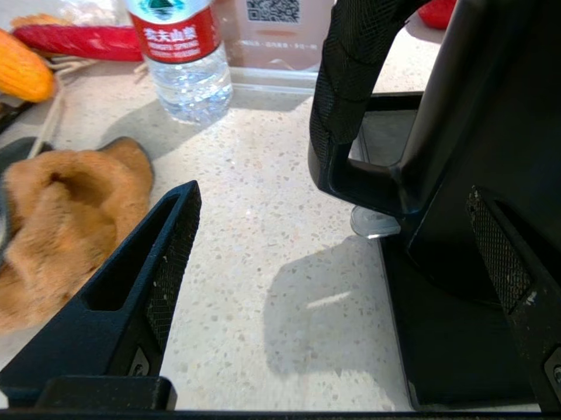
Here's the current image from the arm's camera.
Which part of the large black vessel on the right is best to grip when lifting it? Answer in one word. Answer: Handle
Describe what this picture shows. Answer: A gripper's dark jaws reach over a pale speckled countertop, with a black vessel on the right, a clear bottle with a red label at the back, and a crumpled brown cloth on the left.
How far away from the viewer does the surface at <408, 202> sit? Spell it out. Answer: twenty-one centimetres
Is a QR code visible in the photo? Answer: Yes, there is a QR code near the top of the photo.
